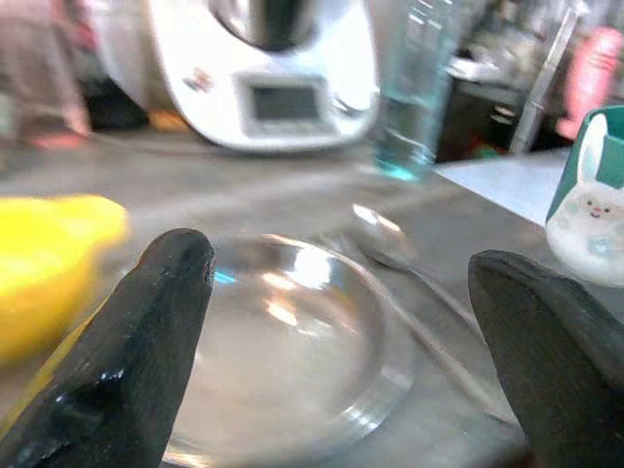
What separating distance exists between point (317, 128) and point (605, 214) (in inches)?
14.23

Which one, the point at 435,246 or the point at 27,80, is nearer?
the point at 435,246

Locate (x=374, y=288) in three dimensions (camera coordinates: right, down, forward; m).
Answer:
(0.042, 0.039, 0.282)

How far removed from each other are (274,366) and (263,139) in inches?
13.71

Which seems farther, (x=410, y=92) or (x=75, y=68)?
(x=75, y=68)

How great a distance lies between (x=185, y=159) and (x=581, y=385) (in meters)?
0.509

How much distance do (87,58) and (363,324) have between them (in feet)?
1.920

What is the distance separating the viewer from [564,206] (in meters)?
0.280

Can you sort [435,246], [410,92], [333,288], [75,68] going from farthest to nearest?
[75,68] → [410,92] → [435,246] → [333,288]

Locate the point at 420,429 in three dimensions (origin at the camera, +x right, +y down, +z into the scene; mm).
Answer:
(54, 100, 202)

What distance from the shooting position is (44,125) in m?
0.520

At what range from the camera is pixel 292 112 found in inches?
20.88

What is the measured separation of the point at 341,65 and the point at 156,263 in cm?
55.4

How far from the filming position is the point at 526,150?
650 millimetres

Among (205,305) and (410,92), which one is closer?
(205,305)

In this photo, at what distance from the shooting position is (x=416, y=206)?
43.6cm

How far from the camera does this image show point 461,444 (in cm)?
19.8

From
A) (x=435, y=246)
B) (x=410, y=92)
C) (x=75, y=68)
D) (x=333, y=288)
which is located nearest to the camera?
(x=333, y=288)

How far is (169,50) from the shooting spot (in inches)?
19.68

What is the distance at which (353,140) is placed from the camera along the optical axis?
57.1cm

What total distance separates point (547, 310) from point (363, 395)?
162 mm

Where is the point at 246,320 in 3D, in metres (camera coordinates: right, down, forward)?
(-0.044, 0.055, 0.254)

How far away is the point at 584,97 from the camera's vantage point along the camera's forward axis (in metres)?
0.553
